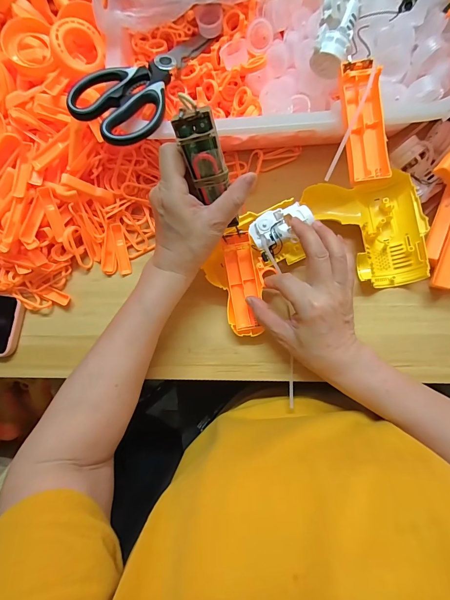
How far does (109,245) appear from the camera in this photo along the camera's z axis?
380 mm

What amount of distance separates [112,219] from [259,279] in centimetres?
19.9

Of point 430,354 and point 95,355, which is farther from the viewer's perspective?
point 430,354

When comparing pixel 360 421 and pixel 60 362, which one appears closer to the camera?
pixel 360 421

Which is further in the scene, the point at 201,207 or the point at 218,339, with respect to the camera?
the point at 218,339

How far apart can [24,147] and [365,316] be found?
434 millimetres

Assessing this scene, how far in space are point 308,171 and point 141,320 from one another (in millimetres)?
272

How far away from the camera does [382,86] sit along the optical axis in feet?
0.98

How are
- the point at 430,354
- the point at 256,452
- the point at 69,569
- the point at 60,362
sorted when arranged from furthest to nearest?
the point at 60,362, the point at 430,354, the point at 256,452, the point at 69,569

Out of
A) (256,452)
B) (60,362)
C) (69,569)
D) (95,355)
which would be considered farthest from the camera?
(60,362)

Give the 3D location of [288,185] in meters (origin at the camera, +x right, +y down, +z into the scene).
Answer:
(0.081, -0.145, 0.385)

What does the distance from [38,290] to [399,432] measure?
0.43 m

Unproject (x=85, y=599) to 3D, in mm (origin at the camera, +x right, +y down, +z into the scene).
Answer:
(-77, 165, 167)

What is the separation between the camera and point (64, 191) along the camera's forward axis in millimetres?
343

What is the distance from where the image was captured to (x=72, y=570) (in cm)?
17.6

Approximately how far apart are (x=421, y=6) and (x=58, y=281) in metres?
0.49

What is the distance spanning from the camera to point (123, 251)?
0.38 m

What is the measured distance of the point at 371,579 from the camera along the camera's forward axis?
161 mm

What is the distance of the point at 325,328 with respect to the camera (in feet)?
0.94

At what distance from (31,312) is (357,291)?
1.348 feet

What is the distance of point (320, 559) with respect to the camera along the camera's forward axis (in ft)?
0.56

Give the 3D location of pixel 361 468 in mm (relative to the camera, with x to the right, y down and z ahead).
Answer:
(102, 126, 226)

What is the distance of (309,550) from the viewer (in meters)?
0.18
